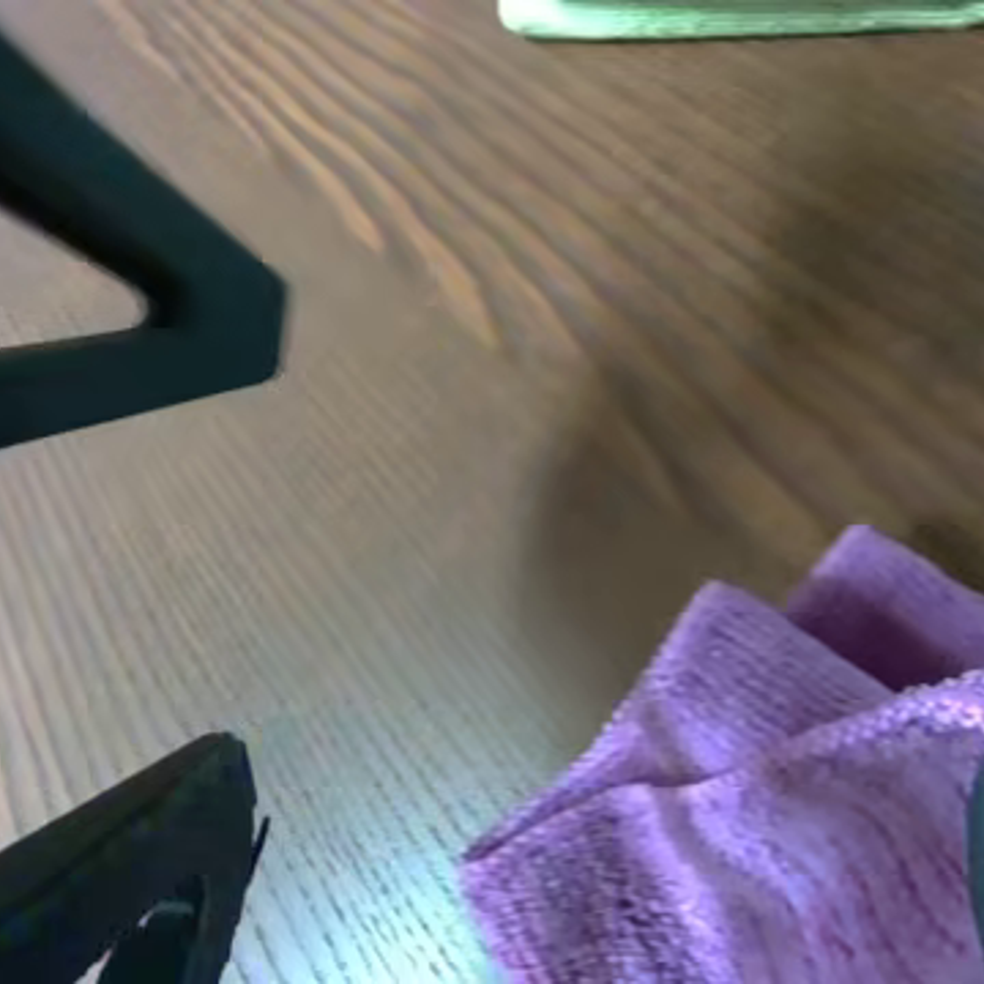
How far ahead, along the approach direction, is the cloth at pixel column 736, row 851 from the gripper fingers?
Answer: 33 millimetres.
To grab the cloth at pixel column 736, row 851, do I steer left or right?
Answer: Right.
